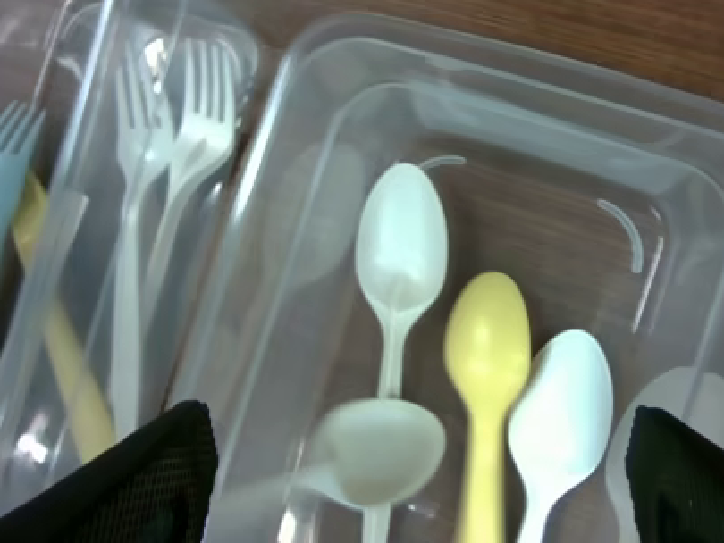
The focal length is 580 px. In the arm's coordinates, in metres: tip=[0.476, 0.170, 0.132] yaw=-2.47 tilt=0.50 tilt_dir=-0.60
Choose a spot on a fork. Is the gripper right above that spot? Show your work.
Fork: at (2, 158)
Spot straight below the gripper: (475, 327)
Error right in the picture ≈ -0.210 m
Error up in the picture ≈ 0.069 m
Picture right, in the arm's axes = (cos(yaw), sin(yaw)) = (cos(-2.47), sin(-2.47)) = (-0.783, -0.622)
Picture up, in the arm's axes = (-sin(yaw), cos(yaw)) = (0.622, -0.783)
Move = error right × picture right + error up × picture up = -0.210 × (-0.783, -0.622) + 0.069 × (0.622, -0.783) = (0.207, 0.077) m
Goal = tip + move = (0.476, 0.170) + (0.207, 0.077) = (0.683, 0.247) m
Length of the move = √(0.207² + 0.077²) = 0.221 m
Lined up (within 0.02 m)? 0.221 ≥ 0.02, so no
